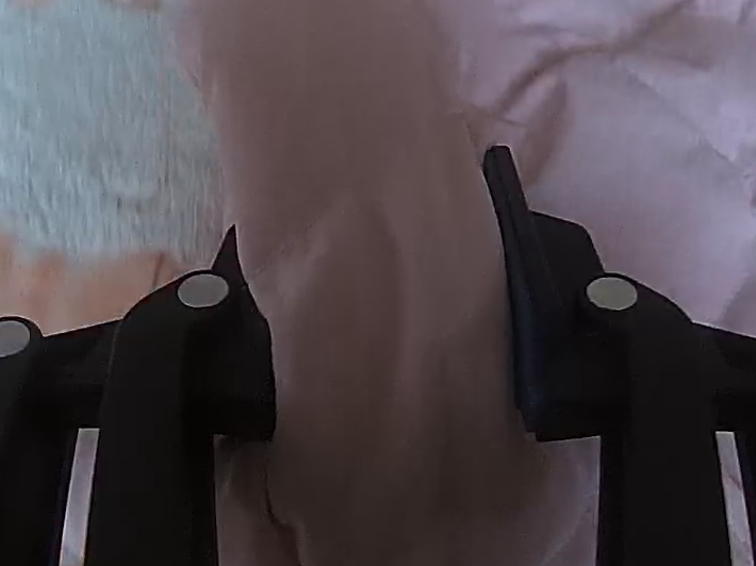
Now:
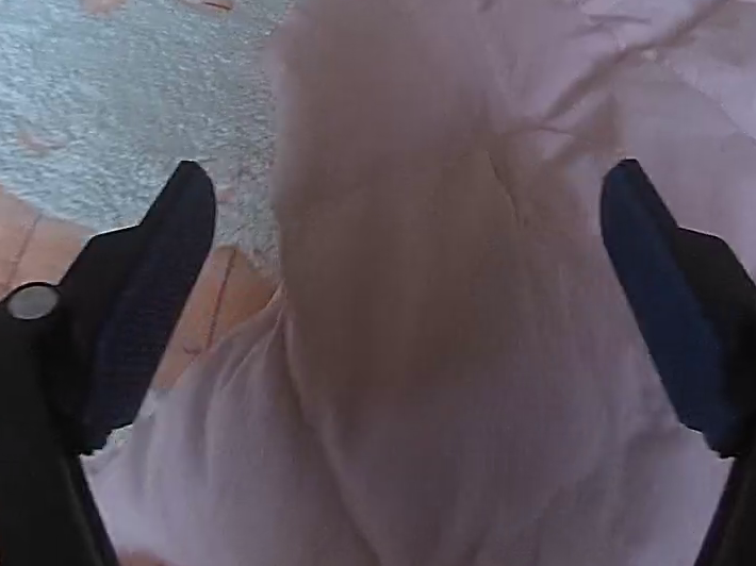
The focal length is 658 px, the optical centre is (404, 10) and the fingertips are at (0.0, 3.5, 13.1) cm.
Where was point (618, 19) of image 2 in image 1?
[556, 29]
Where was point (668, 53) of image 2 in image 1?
[618, 56]
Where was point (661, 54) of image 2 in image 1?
[612, 56]
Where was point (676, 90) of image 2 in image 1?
[632, 92]
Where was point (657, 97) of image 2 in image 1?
[612, 97]
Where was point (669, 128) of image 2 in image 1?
[627, 133]
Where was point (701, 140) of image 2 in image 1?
[662, 150]
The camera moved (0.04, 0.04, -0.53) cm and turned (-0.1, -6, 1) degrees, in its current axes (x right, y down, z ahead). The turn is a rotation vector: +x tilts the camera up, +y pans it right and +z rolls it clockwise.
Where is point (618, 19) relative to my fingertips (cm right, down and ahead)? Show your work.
In image 1: (556, 29)
Lens distortion: too large to triangulate
Depth by eye ≈ 20.8 cm
Right of the camera ≈ 7.0 cm
Down from the camera ≈ 0.3 cm
Offset = (right, down, depth) - fingertips = (7.0, 0.3, 20.8) - (0.0, 3.5, 13.1) = (7.0, -3.2, 7.7) cm
Would the fingertips close on that exact spot? no
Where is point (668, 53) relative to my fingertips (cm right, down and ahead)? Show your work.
In image 1: (618, 56)
Lens distortion: too large to triangulate
Depth by eye ≈ 19.1 cm
Right of the camera ≈ 8.1 cm
Down from the camera ≈ 1.3 cm
Offset = (right, down, depth) - fingertips = (8.1, 1.3, 19.1) - (0.0, 3.5, 13.1) = (8.1, -2.2, 6.0) cm
Would the fingertips close on that exact spot? no
